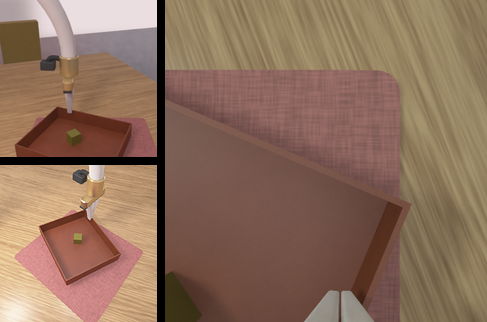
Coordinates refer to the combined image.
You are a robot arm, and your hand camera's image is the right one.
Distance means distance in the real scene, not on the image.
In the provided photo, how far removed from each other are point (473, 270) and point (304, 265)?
0.091 metres

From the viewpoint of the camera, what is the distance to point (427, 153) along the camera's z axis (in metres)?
0.176

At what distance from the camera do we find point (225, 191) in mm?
174

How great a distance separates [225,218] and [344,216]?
0.210ft

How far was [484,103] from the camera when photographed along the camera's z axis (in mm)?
176

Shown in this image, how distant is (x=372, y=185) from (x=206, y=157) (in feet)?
0.302

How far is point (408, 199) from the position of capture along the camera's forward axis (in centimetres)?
17.5

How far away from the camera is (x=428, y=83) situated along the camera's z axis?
0.583ft

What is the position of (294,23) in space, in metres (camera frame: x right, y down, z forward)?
(-0.018, -0.078, 0.182)

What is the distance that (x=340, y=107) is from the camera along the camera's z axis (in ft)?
0.579

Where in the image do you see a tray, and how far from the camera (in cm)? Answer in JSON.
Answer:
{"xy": [216, 241], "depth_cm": 17.3}

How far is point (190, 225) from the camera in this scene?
0.571ft

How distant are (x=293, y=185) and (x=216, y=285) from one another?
67 mm

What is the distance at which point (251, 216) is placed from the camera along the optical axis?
17.3cm

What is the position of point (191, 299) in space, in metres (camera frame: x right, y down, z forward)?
(-0.072, 0.074, 0.172)
